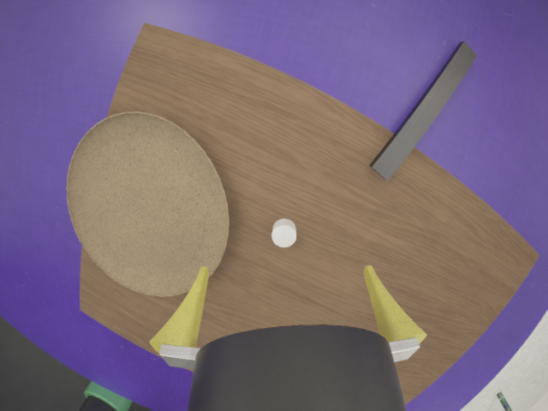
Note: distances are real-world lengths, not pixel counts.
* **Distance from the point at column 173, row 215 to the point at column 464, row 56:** 0.27m
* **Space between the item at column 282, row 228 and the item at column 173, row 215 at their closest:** 0.03m
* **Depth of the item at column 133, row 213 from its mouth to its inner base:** 0.01m
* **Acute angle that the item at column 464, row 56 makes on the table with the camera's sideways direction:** 53 degrees
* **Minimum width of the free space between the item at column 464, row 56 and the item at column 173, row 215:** 0.11m
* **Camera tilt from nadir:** 18 degrees
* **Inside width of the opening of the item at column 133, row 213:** 0.16m
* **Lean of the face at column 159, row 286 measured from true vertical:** 66 degrees
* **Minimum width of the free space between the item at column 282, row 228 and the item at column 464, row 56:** 0.07m
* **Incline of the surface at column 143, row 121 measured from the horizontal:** 25 degrees
